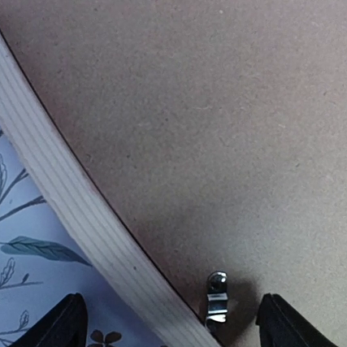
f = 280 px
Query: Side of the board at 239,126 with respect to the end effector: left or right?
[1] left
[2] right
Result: [2]
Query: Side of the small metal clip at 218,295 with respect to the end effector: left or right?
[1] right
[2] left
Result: [1]
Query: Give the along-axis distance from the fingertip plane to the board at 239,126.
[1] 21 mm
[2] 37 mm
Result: [2]
